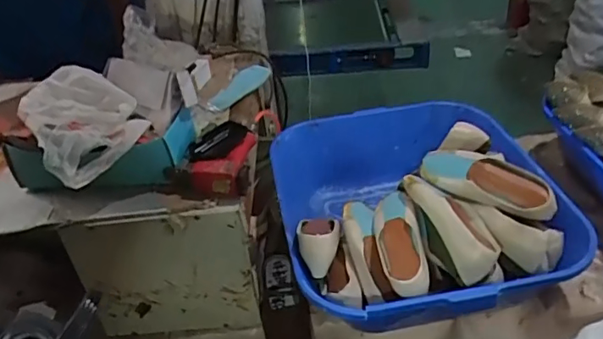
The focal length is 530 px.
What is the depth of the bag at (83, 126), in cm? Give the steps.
Edge pixels: (45, 169), (130, 94)
Real size across the view ~ 18.8 cm
Apparent size = sqrt((130 - 45)**2 + (169 - 94)**2) = 113 px
Depth = focal length * real size / apparent size = 530 * 18.8 / 113 = 88.2 cm
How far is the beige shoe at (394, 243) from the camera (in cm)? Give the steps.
Edge pixels: (390, 193), (415, 296)
Real size across the view ~ 18.5 cm
Apparent size = sqrt((415 - 390)**2 + (296 - 193)**2) = 106 px
Depth = focal length * real size / apparent size = 530 * 18.5 / 106 = 92.5 cm
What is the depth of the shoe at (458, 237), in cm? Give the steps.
Edge pixels: (411, 174), (487, 282)
Real size across the view ~ 22.7 cm
Apparent size = sqrt((487 - 411)**2 + (282 - 174)**2) = 132 px
Depth = focal length * real size / apparent size = 530 * 22.7 / 132 = 91.1 cm
